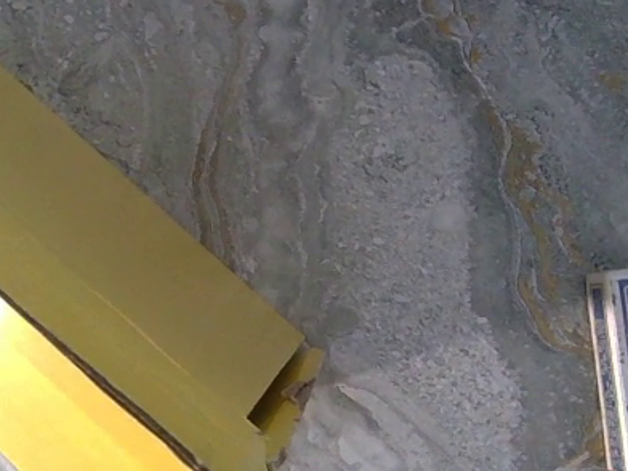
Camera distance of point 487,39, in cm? 24.4
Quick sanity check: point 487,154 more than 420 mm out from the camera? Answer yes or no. No
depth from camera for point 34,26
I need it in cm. 25.0
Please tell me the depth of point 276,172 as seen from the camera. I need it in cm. 24.1
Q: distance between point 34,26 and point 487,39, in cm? 17.8
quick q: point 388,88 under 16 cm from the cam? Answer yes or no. No
